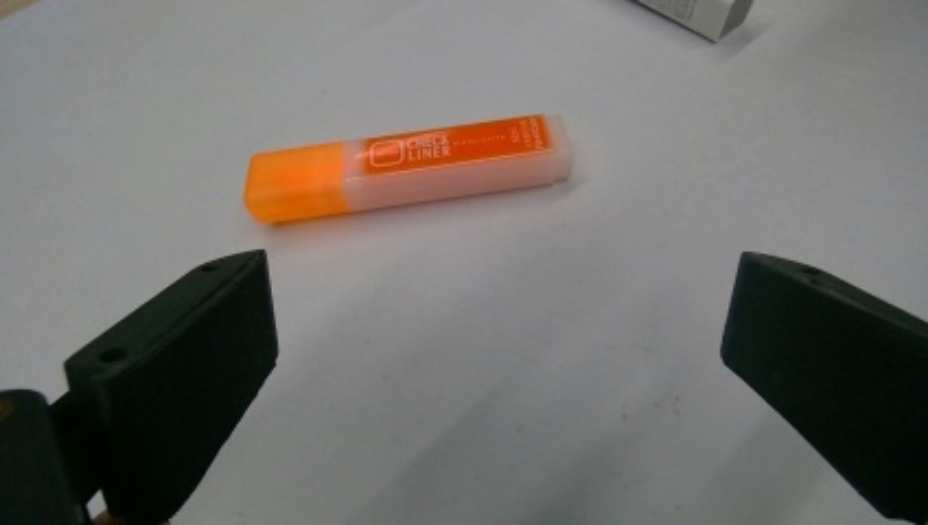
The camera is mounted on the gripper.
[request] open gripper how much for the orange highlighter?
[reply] 25 mm
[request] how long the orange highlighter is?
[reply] 115 mm
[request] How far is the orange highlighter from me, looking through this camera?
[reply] 165 mm
